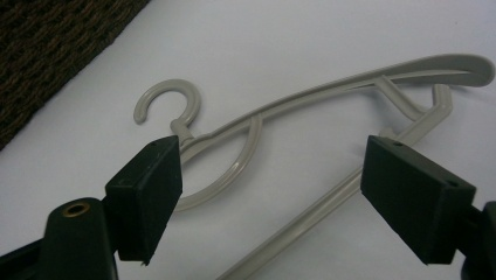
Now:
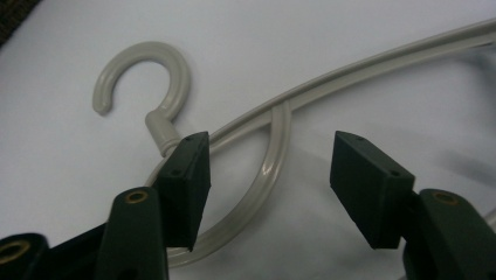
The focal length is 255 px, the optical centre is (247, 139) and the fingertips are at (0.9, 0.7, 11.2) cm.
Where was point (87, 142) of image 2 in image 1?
[126, 141]
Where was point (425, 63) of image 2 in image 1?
[343, 95]
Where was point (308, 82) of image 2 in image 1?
[273, 102]
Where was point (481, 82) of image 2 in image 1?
[374, 107]
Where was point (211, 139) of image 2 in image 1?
[207, 137]
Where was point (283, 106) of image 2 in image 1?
[257, 116]
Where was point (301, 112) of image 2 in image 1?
[269, 121]
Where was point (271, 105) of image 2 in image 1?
[250, 115]
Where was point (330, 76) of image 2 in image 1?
[286, 99]
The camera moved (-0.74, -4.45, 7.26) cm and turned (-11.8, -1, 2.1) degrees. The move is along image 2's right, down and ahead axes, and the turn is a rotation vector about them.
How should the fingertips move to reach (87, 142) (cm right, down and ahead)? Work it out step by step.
Match in image 1: (126, 141)
Lens distortion: small
Without the rotation = (126, 141) rotated by (11.8, 1, -2.1) degrees = (128, 92)
Shift in y = 92 - 142 = -50 px
Pixels from centre = 92 - 139 = -47 px
Depth = (focal length × move down - pixels from centre × move ahead) / shift = (255 × (-4.45) - (-47) × 7.26) / (-50) = (-1134.75 - (-341.22)) / (-50) = -793.53 / (-50) = 15.9 cm
Right of the camera = (x - centre x) × depth / focal length = (87 - 247) × 15.9 / 255 = -10.0 cm
Down from the camera = (y - centre y) × depth / focal length = (142 - 139) × 15.9 / 255 = 0.2 cm
Offset = (right, down, depth) - fingertips = (-10.0, 0.2, 15.9) - (0.9, 0.7, 11.2) = (-10.9, -0.5, 4.7) cm
Between the fingers? no
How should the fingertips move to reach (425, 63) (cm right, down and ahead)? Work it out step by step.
Match in image 1: (343, 95)
Lens distortion: small
Without the rotation = (343, 95) rotated by (11.8, 1, -2.1) degrees = (351, 34)
Shift in x = 351 - 425 = -74 px
Pixels from centre = 351 - 247 = 104 px
Depth = (focal length × move right - pixels from centre × move ahead) / shift = (255 × (-0.74) - 104 × 7.26) / (-74) = (-188.7 - 755.04) / (-74) = -943.74 / (-74) = 12.8 cm
Right of the camera = (x - centre x) × depth / focal length = (425 - 247) × 12.8 / 255 = 8.9 cm
Down from the camera = (y - centre y) × depth / focal length = (63 - 139) × 12.8 / 255 = -3.8 cm
Offset = (right, down, depth) - fingertips = (8.9, -3.8, 12.8) - (0.9, 0.7, 11.2) = (8.0, -4.5, 1.6) cm
Between the fingers? no
